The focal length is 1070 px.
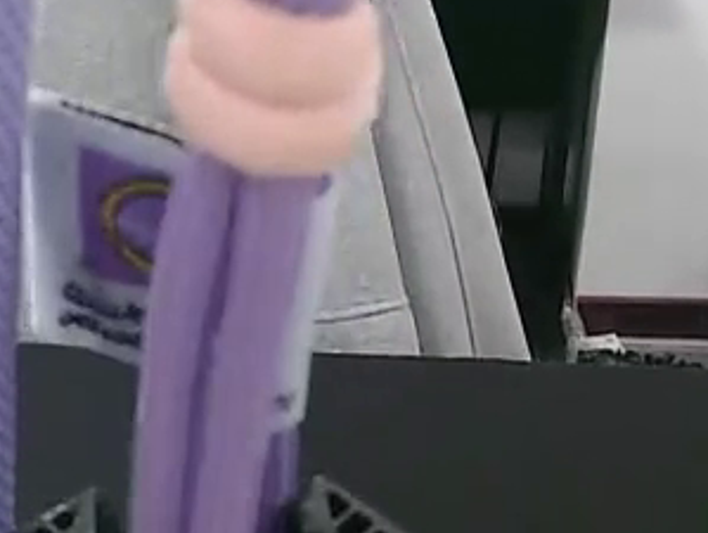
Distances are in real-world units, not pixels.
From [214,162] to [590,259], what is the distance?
5.860 ft

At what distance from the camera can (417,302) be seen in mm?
692

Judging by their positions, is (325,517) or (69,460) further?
(69,460)

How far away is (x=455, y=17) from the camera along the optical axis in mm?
1789

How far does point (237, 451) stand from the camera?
10.0 centimetres

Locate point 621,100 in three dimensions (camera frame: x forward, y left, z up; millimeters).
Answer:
(1720, -395, 246)

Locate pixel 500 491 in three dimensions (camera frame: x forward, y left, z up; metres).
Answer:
(0.395, -0.052, -0.081)

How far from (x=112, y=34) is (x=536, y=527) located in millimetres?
386

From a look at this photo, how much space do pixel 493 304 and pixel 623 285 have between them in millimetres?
1159

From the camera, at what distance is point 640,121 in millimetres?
1720

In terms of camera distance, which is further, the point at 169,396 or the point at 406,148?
the point at 406,148

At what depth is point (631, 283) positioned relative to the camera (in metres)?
1.820

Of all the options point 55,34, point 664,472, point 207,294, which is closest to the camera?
point 207,294

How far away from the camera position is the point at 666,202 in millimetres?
1748

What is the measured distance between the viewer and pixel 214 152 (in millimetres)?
93

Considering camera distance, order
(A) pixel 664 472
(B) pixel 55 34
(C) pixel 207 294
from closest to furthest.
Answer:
1. (C) pixel 207 294
2. (A) pixel 664 472
3. (B) pixel 55 34

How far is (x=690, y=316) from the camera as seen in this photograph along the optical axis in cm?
178.7

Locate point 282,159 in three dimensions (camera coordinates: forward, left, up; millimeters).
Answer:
(93, 6, 9)

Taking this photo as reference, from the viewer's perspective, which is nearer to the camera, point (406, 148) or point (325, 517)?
point (325, 517)

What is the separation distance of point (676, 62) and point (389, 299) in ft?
3.627

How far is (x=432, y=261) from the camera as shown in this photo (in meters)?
0.691

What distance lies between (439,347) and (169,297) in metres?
0.607

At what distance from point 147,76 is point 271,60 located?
55.7 centimetres
